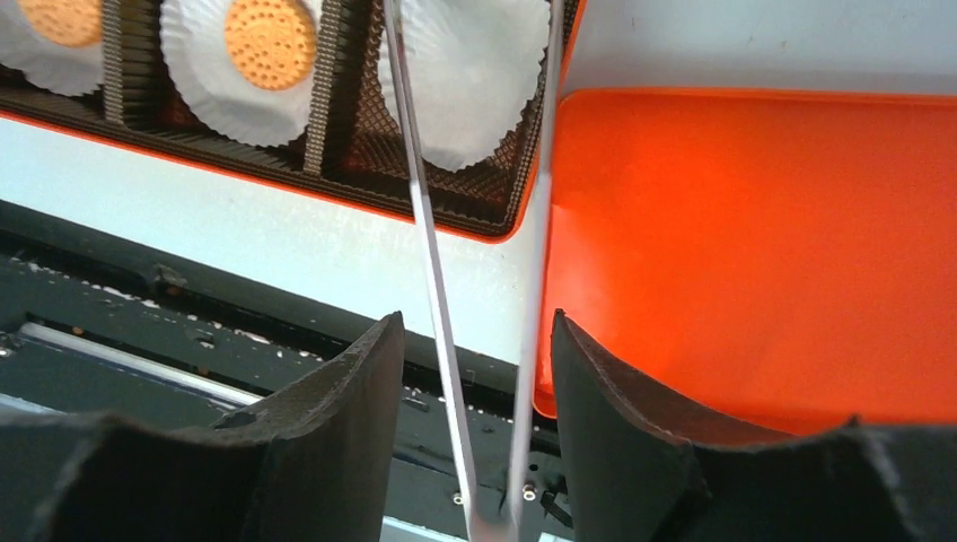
[request] need to line the fingers up with the orange cookie at (270, 28), which way, left or right?
[reply] left
[request] How deep is the orange cookie at (270, 28) relative to the fingertips, in the gripper's pointing direction (mm)? Digits only.
[reply] 172
